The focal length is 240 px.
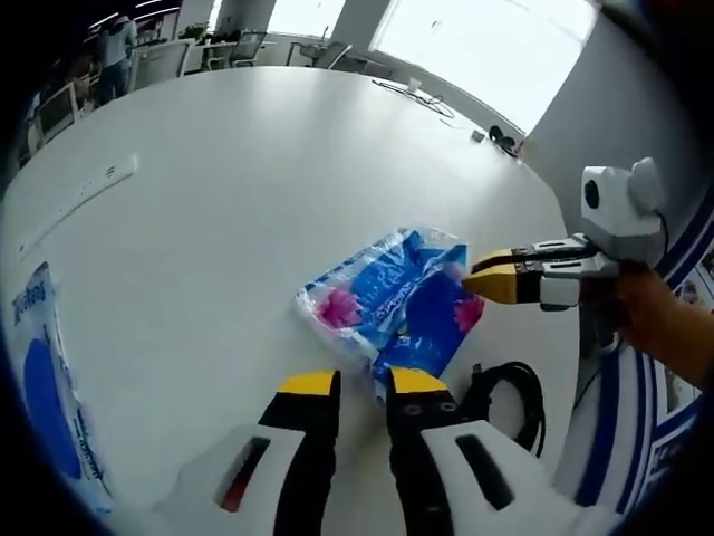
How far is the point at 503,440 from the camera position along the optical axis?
47 millimetres

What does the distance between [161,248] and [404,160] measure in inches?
13.33

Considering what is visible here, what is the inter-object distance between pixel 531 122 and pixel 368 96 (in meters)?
1.552

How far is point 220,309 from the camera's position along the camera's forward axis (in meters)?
0.127

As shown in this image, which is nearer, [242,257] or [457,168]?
[242,257]

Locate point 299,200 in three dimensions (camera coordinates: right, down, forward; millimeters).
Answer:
(-59, -61, 207)

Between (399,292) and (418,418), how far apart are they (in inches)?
3.84

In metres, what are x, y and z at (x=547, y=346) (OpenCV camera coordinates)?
(0.228, 0.099, 0.213)

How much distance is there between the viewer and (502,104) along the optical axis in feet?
4.238

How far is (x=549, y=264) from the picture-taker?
138 mm

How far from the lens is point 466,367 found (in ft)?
0.536

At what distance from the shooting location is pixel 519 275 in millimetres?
143

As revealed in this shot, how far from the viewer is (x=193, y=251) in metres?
0.140

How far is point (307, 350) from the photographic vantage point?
13.5cm

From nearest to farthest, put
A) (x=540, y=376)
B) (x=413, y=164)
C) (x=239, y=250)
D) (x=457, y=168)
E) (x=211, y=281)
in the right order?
(x=211, y=281)
(x=239, y=250)
(x=540, y=376)
(x=413, y=164)
(x=457, y=168)

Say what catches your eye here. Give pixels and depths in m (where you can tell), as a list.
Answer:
- coiled black cable [515, 398]
- white desk [244, 200]: 0.185 m

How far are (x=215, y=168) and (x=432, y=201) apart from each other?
262 millimetres

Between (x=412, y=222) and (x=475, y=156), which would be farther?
(x=475, y=156)
